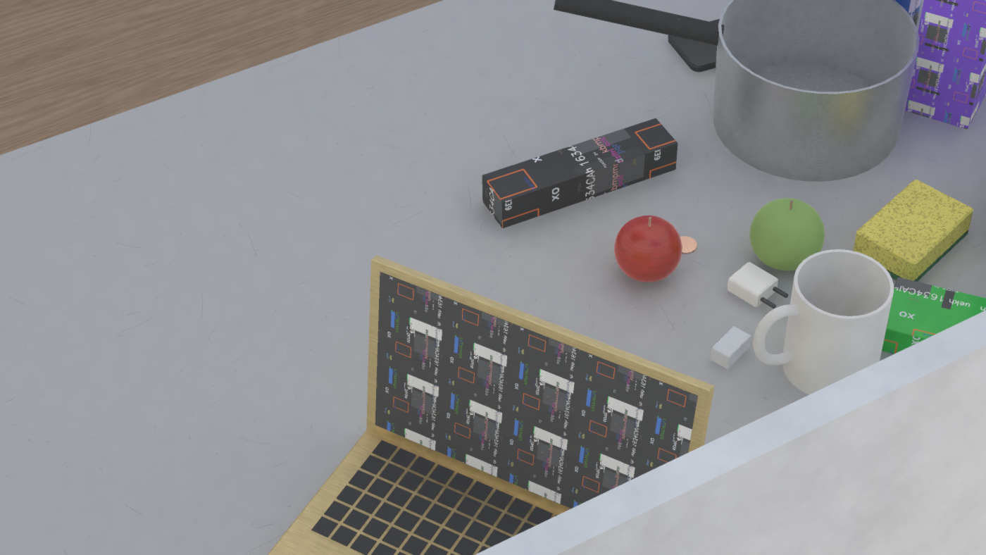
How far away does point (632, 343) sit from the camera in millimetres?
1646

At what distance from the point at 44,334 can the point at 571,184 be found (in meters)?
0.526

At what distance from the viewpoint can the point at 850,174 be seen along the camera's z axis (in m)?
1.805

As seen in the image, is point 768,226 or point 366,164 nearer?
point 768,226

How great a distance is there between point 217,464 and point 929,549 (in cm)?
69.7

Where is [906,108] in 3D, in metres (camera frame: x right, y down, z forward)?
(0.435, -0.178, 1.879)

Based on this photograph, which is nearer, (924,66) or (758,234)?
(758,234)

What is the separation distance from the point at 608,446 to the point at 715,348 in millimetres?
232

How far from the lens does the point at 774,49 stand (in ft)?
6.304

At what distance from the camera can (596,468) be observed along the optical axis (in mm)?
1445

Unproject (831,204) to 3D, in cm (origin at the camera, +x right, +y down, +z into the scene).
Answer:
(33.7, -7.3, 177.9)

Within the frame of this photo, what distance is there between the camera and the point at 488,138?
185.9 centimetres

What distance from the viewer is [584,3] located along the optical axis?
5.887ft

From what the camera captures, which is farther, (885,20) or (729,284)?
(885,20)

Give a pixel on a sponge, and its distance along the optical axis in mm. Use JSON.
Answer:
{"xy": [914, 231], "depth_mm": 1700}

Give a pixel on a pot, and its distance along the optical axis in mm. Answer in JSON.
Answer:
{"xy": [799, 60], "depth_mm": 1935}

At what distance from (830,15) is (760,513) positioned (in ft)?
3.492

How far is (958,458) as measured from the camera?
100.9 cm

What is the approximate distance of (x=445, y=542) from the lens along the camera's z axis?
57.86 inches
